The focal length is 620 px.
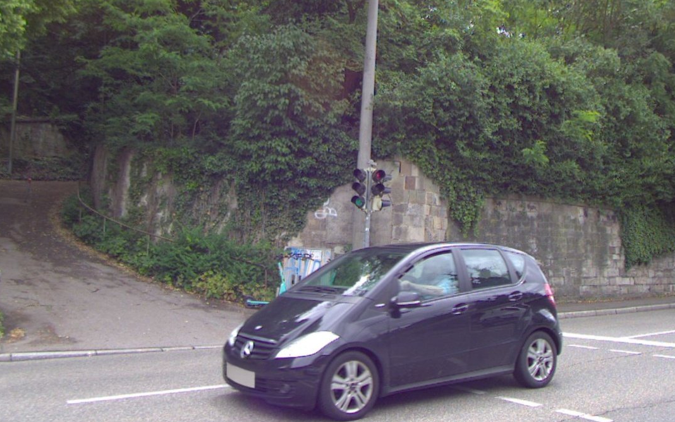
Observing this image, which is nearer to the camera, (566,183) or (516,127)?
(516,127)

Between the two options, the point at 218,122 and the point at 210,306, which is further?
the point at 218,122

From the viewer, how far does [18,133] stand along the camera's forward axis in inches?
1222

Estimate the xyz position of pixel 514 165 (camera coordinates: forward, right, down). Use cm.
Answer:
(1718, 480, -117)

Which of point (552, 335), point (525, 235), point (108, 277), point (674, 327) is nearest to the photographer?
point (552, 335)

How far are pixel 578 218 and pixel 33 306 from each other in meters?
15.4

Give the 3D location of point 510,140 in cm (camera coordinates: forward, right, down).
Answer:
(1676, 459, -179)

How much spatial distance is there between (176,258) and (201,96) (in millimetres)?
3951

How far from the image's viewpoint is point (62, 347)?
28.9ft

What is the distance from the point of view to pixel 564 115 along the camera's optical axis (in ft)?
53.2

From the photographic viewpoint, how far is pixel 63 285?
40.8ft

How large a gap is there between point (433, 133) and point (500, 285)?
30.9 feet

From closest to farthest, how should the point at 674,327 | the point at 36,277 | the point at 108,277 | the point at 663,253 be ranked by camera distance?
1. the point at 674,327
2. the point at 36,277
3. the point at 108,277
4. the point at 663,253

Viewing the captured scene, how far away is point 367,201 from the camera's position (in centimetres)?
1385

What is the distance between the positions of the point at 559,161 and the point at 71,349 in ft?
43.5

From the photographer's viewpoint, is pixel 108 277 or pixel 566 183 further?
pixel 566 183

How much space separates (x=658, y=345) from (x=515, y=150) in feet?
26.7

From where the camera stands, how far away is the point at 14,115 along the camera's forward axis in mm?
30816

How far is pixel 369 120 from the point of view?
51.9 feet

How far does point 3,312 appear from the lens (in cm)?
1034

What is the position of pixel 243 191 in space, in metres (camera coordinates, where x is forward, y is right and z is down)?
(15.63, -2.39, -0.45)

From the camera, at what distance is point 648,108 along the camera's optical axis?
20.0 meters

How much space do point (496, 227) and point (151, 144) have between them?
969cm
